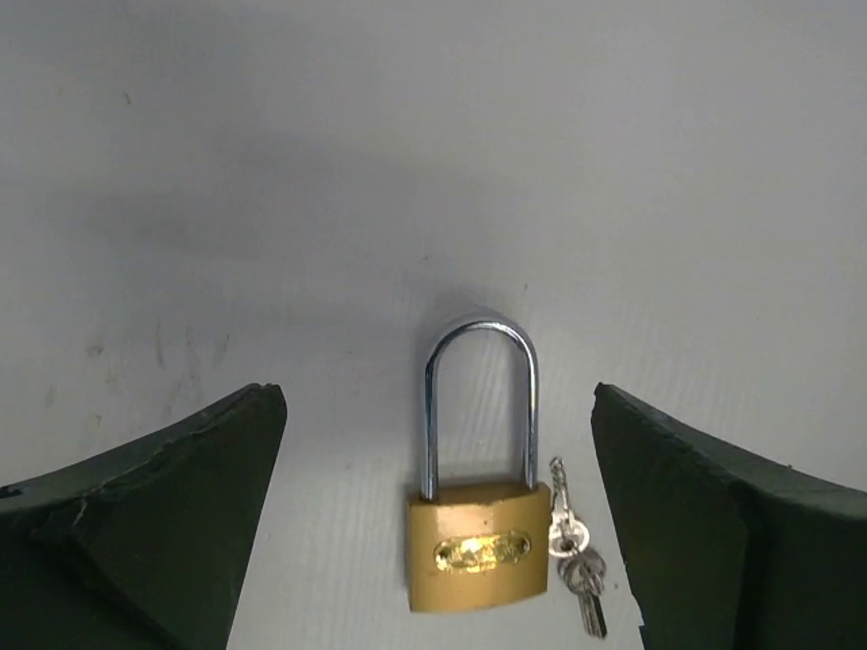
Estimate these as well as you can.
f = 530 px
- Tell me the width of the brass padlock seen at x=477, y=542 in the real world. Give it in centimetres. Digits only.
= 4.7
